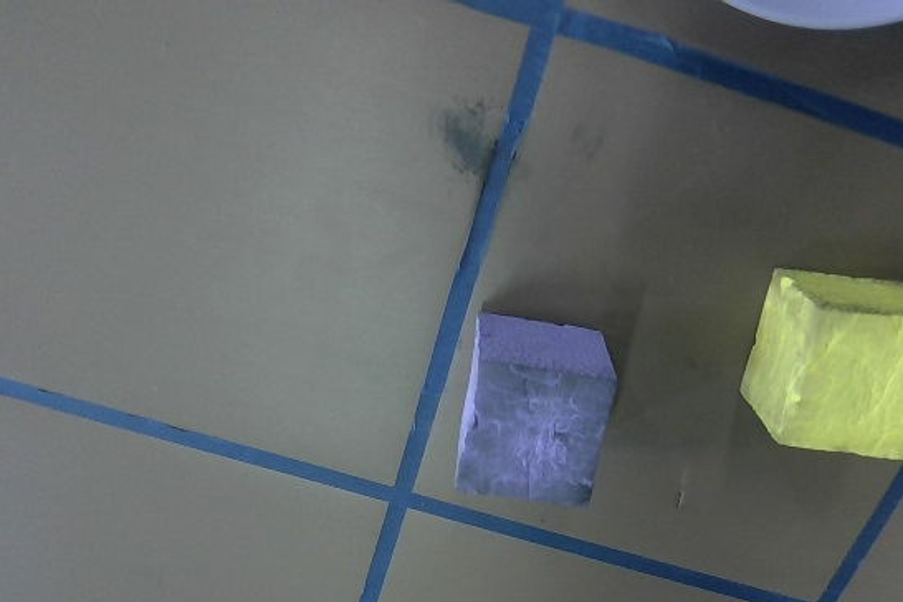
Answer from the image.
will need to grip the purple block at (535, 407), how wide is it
5.9 centimeters

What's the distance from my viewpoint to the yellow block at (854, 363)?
30.0 centimeters

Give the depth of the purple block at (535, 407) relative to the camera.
31.3 centimeters

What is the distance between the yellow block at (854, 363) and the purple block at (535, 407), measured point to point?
12.6 centimeters

